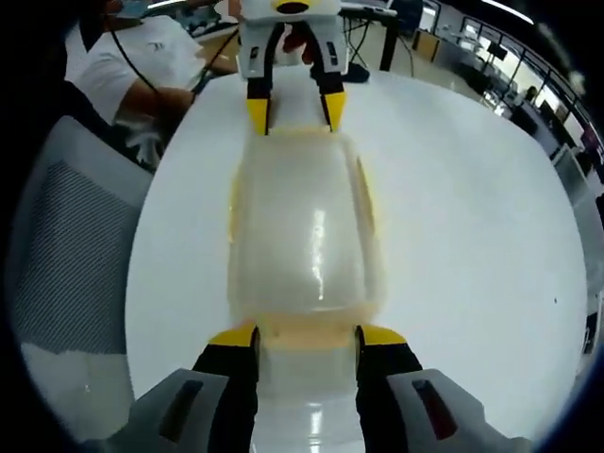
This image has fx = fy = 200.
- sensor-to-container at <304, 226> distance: 15.7 cm
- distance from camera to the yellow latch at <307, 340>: 12.0 cm
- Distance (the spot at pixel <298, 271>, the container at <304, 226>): 3.5 cm
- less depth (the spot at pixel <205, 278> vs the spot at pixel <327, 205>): the spot at pixel <205, 278>
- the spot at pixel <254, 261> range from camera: 14.7 cm
